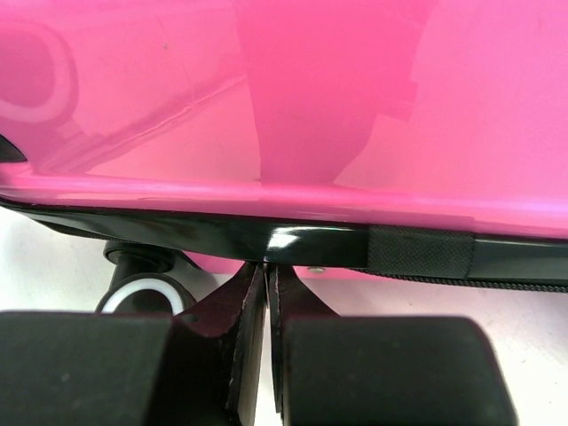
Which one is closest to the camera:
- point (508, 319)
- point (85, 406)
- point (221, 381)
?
point (85, 406)

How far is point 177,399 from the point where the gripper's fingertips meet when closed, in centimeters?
10.6

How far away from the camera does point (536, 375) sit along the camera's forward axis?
0.18 m

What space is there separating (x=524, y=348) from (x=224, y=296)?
18.8 centimetres

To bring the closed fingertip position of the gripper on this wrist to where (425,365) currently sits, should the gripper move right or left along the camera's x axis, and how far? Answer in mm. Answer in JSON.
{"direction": "right", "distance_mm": 19}

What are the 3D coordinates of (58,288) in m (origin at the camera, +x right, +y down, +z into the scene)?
(-0.169, 0.053, 0.257)

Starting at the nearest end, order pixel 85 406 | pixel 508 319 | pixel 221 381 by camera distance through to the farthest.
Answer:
pixel 85 406 → pixel 221 381 → pixel 508 319

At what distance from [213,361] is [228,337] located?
12 millimetres

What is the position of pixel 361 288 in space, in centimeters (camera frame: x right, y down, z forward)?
(5.0, 4.6, 22.5)

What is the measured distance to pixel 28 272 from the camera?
10.55 inches

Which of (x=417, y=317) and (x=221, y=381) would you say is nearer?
(x=417, y=317)

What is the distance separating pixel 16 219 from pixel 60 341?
336 mm

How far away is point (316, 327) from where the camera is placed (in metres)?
0.04

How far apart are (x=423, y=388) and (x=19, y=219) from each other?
356 millimetres

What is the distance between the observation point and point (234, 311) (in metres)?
0.08

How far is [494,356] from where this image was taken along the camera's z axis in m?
0.03

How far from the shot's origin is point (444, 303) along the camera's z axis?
21.2cm

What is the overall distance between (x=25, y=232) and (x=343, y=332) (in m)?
0.34

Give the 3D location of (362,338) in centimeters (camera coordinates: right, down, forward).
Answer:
(0.8, 1.2, 3.3)

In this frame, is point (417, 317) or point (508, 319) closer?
point (417, 317)

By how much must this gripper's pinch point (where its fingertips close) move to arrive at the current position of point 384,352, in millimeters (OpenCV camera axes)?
(16, -4, -117)

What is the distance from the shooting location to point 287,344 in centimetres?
3.8

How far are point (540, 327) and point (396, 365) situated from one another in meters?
0.22

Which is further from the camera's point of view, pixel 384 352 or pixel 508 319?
pixel 508 319

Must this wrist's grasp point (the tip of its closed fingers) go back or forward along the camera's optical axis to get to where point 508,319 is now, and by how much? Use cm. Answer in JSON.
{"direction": "forward", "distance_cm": 5.2}

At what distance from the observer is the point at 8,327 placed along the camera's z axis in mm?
33

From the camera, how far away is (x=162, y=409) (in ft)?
0.12
